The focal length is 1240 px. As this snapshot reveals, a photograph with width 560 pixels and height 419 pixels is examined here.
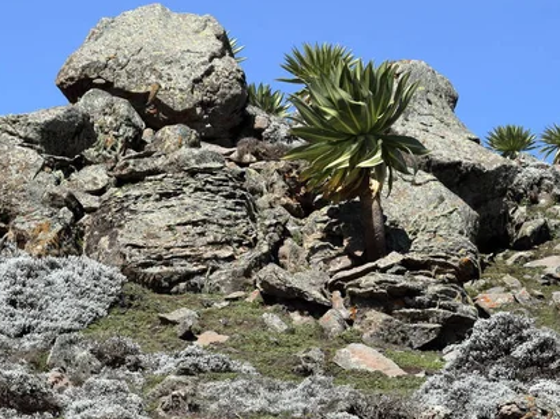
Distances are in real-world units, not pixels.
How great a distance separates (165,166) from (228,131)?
514cm

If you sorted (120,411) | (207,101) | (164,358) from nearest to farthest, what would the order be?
(120,411), (164,358), (207,101)

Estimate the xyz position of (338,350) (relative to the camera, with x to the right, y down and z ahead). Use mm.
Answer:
(1106, 2663, 23340)

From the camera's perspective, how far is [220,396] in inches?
766

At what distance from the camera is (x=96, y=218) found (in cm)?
2980

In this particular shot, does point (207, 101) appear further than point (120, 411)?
Yes

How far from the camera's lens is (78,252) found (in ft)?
95.7

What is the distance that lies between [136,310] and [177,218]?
368 cm

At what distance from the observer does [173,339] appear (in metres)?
23.9

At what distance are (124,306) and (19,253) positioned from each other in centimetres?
325

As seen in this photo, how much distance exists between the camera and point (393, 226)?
98.6ft

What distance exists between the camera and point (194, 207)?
2929 cm

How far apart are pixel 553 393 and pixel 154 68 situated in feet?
65.6

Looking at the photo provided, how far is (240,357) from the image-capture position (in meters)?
22.9

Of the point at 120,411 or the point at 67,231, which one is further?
the point at 67,231

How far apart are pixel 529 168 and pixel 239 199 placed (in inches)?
421

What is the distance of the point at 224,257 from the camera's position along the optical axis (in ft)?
92.9

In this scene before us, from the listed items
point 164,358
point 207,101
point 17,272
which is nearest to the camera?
point 164,358

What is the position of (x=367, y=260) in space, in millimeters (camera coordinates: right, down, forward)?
(2030, 1189, 28756)

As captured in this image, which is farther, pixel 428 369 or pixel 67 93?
pixel 67 93

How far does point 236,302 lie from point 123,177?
5915mm

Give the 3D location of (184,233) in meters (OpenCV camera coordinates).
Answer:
(-2.21, 0.55, 28.67)

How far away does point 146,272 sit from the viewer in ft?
90.7
